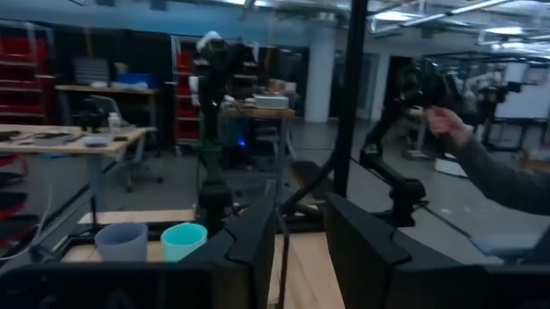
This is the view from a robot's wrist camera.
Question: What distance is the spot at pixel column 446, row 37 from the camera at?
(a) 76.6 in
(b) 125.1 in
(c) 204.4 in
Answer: c

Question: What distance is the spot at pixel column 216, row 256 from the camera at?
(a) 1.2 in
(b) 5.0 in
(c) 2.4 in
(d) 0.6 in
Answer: c

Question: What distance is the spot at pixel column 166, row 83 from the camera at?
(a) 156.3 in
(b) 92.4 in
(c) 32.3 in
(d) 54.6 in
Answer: a

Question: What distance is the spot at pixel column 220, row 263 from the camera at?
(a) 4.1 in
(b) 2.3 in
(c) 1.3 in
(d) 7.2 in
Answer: b

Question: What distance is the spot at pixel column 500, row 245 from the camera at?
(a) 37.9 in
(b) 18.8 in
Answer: a

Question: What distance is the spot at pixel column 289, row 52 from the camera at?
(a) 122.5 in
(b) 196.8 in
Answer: b

